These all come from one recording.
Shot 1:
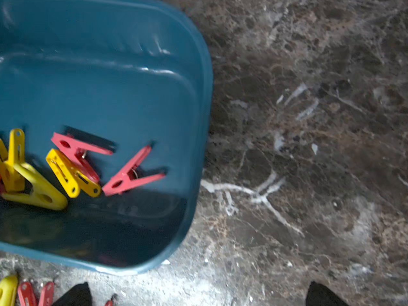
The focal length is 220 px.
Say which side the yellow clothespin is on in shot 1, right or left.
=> left
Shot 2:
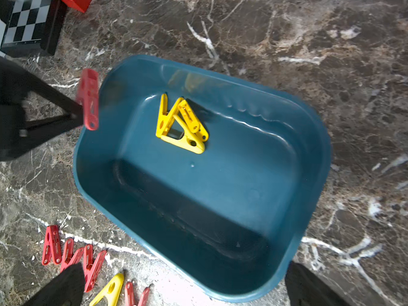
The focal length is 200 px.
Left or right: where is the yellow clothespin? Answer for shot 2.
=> left
